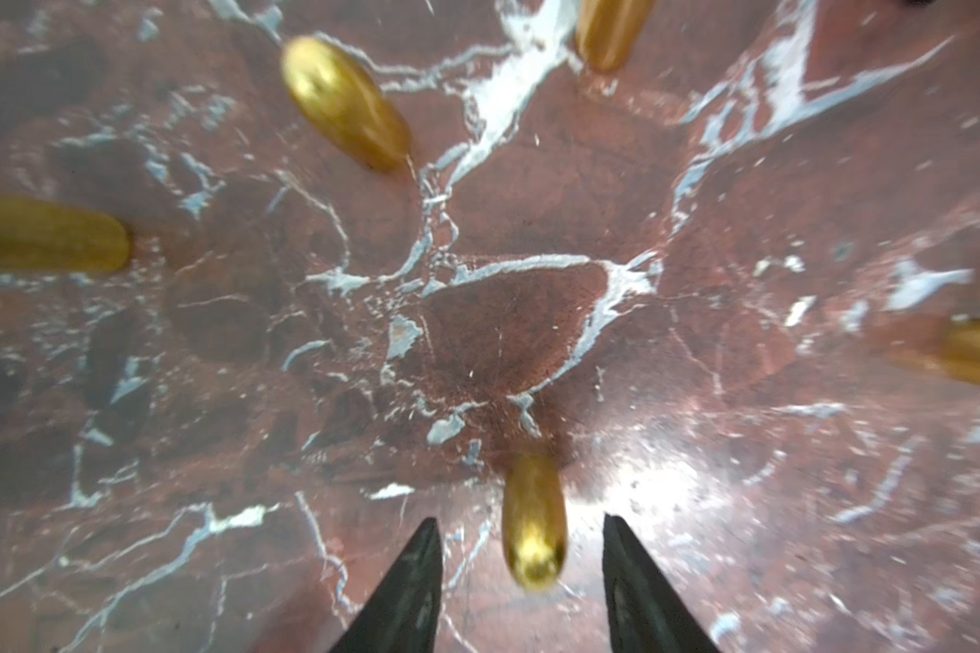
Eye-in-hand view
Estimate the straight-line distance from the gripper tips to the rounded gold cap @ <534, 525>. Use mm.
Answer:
6
